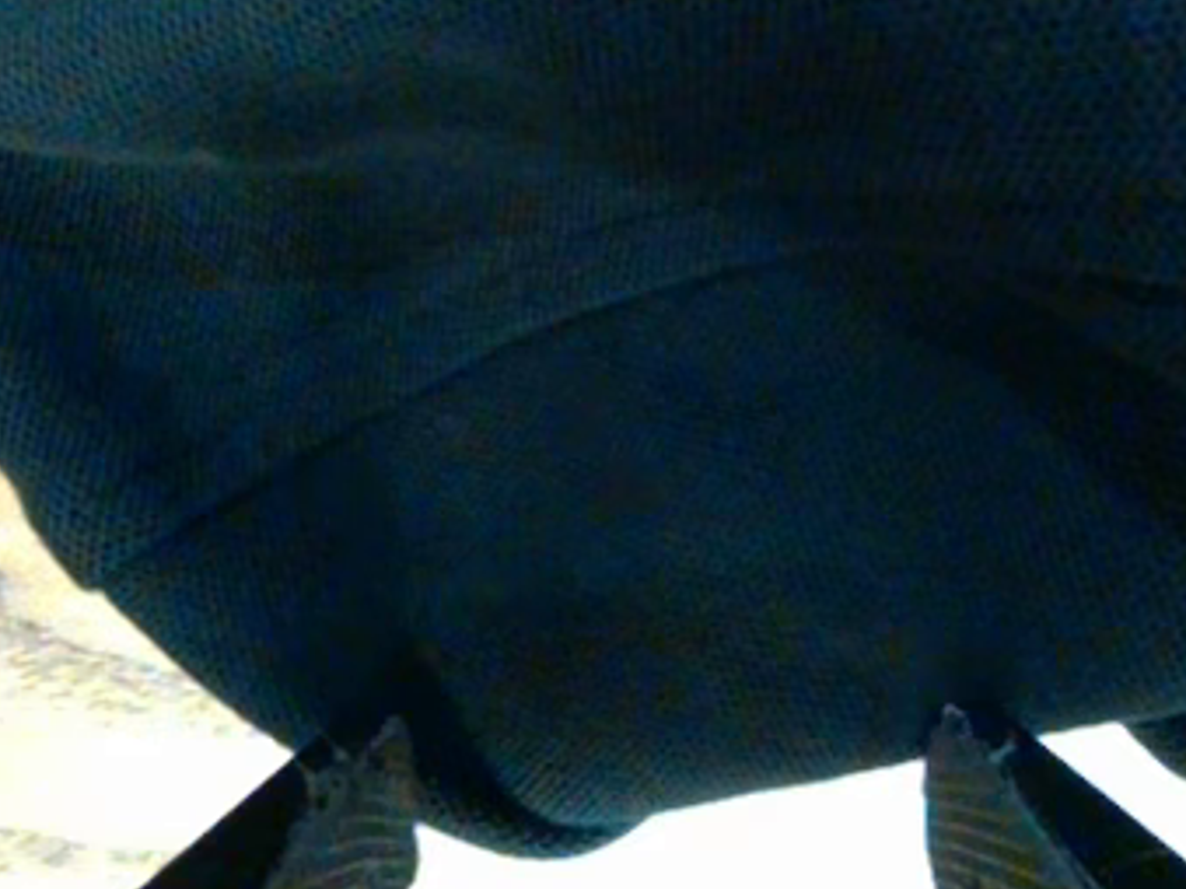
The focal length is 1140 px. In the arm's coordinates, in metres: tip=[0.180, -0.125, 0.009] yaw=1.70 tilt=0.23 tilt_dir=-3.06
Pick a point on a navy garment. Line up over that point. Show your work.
Navy garment: pixel (1051, 411)
Spot straight below the gripper: (663, 710)
Gap right in the picture ≈ 0.032 m
Gap up in the picture ≈ 0.030 m
Picture right, in the arm's axes = (cos(yaw), sin(yaw)) = (cos(1.70), sin(1.70)) = (-0.129, 0.992)
Picture up, in the arm's axes = (-sin(yaw), cos(yaw)) = (-0.992, -0.129)
Move = gap right × picture right + gap up × picture up = 0.032 × (-0.129, 0.992) + 0.030 × (-0.992, -0.129) = (-0.034, 0.028) m
Target = tip + move = (0.180, -0.125) + (-0.034, 0.028) = (0.146, -0.097) m
Distance to move = √((-0.034)² + 0.028²) = 0.044 m
Lined up already (within 0.02 m)? 0.044 ≥ 0.02, so no
